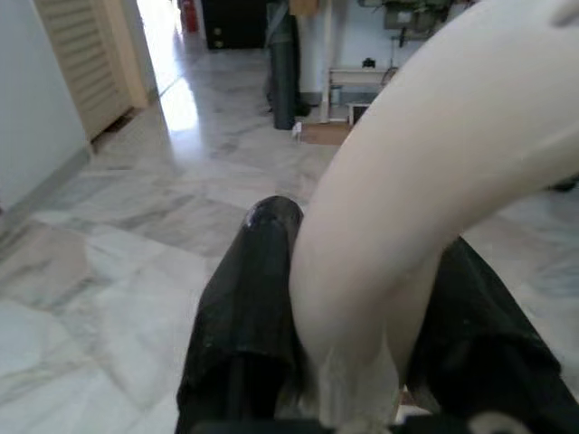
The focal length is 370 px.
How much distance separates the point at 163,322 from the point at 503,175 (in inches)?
41.05

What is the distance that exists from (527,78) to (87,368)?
106.7 cm

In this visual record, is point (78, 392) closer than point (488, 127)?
No

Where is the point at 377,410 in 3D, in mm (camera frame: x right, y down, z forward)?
(16, 37, 68)

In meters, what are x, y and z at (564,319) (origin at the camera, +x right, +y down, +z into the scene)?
(0.697, 0.278, 0.944)

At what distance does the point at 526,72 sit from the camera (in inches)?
2.19

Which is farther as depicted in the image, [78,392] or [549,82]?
[78,392]

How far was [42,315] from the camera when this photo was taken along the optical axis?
1.013m

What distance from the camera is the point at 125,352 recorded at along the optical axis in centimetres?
91.6

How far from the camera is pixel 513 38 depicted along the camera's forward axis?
0.189 ft

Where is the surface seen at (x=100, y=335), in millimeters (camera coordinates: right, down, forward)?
(-502, 326, 954)

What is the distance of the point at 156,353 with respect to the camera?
2.989 ft

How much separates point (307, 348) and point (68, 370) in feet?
3.454

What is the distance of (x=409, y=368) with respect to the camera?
6.6 centimetres

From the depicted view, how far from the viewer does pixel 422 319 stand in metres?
0.064

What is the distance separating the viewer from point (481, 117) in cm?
5.7

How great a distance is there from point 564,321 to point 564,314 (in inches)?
1.09

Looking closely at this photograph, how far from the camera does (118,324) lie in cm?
98.0

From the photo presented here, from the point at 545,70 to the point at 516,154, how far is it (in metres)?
0.013
